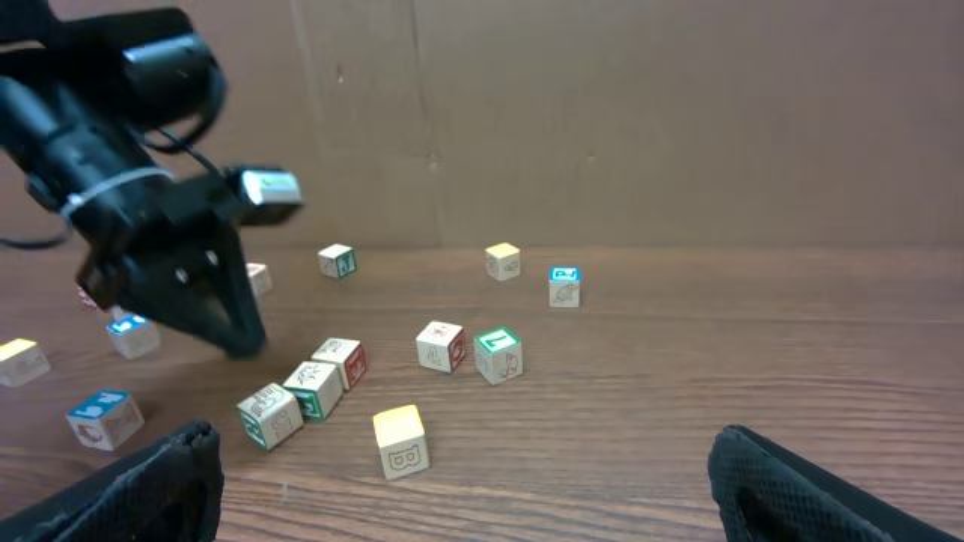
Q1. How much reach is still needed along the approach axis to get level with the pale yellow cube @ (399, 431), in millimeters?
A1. 168

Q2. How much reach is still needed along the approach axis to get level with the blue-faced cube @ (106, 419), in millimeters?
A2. 200

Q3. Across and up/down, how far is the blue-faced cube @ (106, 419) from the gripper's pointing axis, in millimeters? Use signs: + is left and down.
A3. [271, 174]

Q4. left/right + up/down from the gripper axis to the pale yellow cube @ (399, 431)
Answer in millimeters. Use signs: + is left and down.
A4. [51, 152]

